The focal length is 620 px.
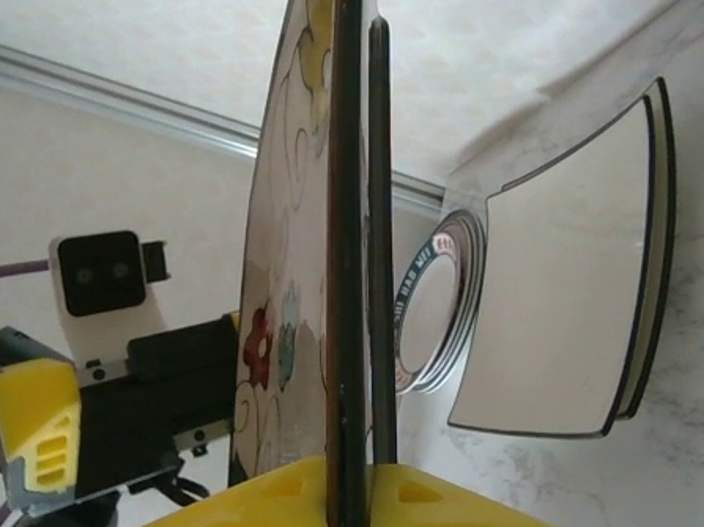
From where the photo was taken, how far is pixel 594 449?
39.5cm

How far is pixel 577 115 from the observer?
537 millimetres

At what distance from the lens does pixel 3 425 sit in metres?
0.225

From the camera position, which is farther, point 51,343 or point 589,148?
point 51,343

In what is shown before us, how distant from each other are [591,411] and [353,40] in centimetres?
31.4

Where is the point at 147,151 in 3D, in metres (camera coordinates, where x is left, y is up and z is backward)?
(0.272, 0.149, -0.817)

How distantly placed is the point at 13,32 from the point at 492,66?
0.549m

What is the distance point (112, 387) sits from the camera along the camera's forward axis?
297 mm

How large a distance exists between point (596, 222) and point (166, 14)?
44.5cm

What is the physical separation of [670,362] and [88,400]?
0.310m

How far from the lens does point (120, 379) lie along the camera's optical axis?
0.985 feet

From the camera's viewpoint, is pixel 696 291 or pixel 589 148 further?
pixel 589 148

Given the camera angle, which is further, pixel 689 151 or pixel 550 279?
pixel 550 279

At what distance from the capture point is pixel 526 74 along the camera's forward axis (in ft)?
1.860

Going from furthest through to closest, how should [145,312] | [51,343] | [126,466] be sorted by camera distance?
[51,343], [145,312], [126,466]

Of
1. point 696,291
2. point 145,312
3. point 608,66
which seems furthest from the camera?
point 608,66

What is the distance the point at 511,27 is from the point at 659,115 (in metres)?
0.176

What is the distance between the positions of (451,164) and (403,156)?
62 mm

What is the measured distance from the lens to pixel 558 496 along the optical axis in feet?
1.368

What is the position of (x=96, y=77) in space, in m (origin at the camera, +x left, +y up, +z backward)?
(0.327, 0.238, -0.783)

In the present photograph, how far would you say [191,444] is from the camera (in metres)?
0.313

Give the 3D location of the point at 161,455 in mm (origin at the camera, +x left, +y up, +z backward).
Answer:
(93, -93, -301)

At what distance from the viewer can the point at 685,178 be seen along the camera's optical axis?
0.380 m
